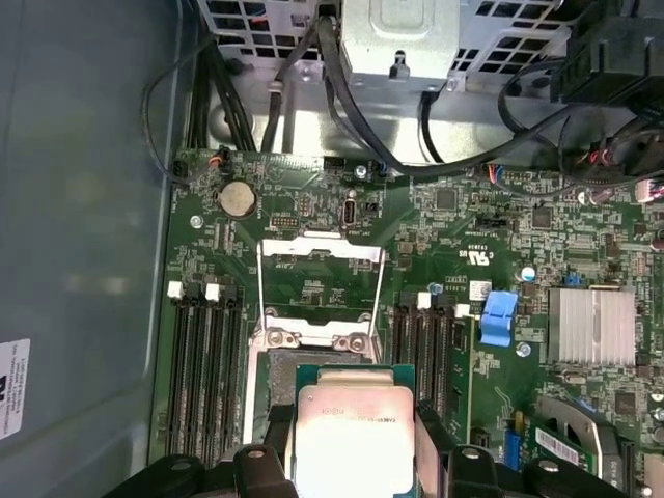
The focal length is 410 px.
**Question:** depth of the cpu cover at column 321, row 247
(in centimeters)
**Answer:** The cpu cover at column 321, row 247 is at a depth of 24.0 cm.

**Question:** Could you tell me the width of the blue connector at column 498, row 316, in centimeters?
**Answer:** The real width of the blue connector at column 498, row 316 is roughly 1.8 cm.

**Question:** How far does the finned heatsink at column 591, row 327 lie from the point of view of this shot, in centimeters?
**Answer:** The range from the camera to the finned heatsink at column 591, row 327 is 22.9 cm.

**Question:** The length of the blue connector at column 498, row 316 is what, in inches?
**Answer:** In the real world, the longest dimension of the blue connector at column 498, row 316 is about 1.2 in.

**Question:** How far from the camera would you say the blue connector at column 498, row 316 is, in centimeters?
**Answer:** In this image, the depth of the blue connector at column 498, row 316 is roughly 23.6 cm.

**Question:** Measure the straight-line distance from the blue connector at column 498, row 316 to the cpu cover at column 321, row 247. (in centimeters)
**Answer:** The distance of the blue connector at column 498, row 316 from the cpu cover at column 321, row 247 is about 11.0 cm.

